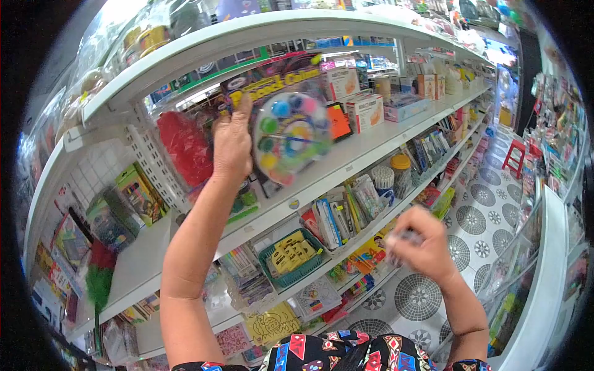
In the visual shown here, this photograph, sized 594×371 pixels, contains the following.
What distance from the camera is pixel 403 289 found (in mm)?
1176

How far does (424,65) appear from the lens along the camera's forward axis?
2.299 feet

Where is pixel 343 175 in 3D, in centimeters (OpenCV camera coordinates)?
(8.7, -5.6, 44.6)

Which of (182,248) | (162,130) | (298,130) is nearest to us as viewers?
(182,248)

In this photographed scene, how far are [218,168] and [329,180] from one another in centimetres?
27.5

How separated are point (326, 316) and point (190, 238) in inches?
41.82

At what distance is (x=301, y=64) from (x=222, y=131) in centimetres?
16.9

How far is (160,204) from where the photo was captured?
0.474 meters

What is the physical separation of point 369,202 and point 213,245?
0.528m

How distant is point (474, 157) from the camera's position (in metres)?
1.810

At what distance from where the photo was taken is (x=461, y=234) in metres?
1.354

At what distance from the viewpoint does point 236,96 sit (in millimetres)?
218

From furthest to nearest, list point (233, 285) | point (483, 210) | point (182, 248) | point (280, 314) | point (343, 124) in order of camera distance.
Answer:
1. point (483, 210)
2. point (280, 314)
3. point (233, 285)
4. point (343, 124)
5. point (182, 248)

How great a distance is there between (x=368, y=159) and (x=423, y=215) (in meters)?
0.279

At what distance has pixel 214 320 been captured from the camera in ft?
1.729

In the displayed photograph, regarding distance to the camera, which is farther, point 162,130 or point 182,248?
point 162,130

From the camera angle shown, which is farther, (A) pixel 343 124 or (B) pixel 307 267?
(B) pixel 307 267

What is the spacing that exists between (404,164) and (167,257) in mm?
809

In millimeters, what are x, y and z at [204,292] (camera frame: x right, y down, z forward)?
(-386, 357, 581)

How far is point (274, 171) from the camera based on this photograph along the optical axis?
31.5 centimetres

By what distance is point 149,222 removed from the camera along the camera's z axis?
1.497ft

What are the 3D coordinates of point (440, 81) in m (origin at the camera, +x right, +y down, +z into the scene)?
(0.776, -0.679, 0.734)

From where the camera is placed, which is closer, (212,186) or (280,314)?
(212,186)
